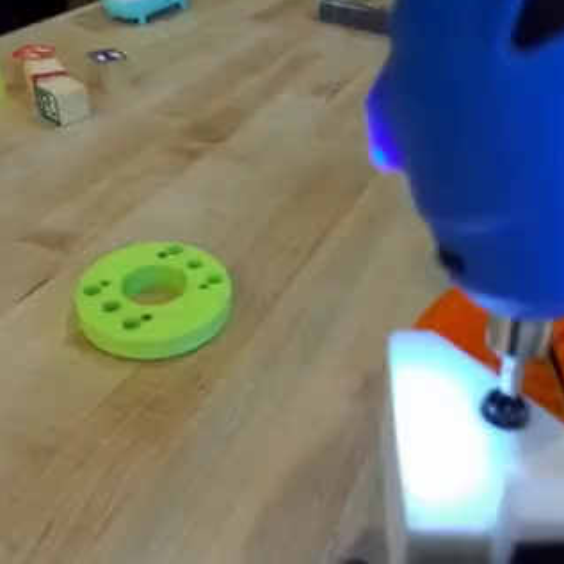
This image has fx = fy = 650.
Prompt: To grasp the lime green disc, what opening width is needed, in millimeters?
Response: 86

